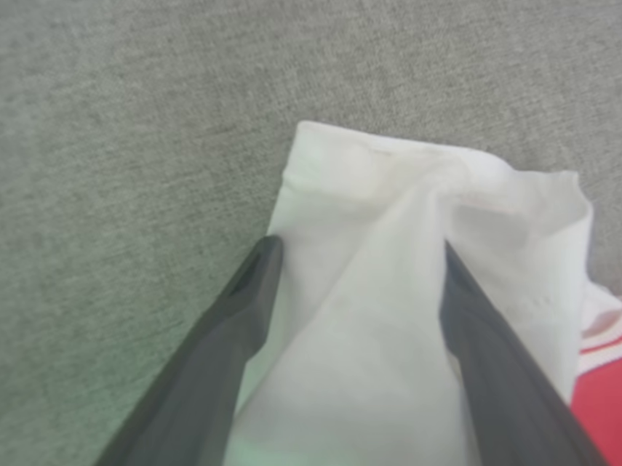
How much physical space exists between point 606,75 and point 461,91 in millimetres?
56

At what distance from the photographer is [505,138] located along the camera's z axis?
10.5 cm

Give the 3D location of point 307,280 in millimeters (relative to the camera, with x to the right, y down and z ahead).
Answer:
(-1, 13, 99)

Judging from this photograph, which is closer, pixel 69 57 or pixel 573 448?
pixel 573 448

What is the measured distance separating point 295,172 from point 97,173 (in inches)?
1.95

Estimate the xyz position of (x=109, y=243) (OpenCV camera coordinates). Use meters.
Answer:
(-0.051, 0.002, 0.100)

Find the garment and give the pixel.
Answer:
[412, 318]

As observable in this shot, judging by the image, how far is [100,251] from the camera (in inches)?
3.94

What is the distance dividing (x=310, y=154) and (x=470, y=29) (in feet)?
0.206

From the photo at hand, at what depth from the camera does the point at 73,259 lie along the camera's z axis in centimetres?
10.0

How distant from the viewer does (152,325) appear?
103mm

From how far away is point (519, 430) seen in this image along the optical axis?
5.8 cm

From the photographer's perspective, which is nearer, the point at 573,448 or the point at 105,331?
the point at 573,448

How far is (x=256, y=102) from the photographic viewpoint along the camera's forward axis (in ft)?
0.325

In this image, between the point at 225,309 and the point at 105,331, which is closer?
the point at 225,309

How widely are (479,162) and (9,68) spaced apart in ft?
0.414

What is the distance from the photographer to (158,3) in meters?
0.095

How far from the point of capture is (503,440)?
0.060 m
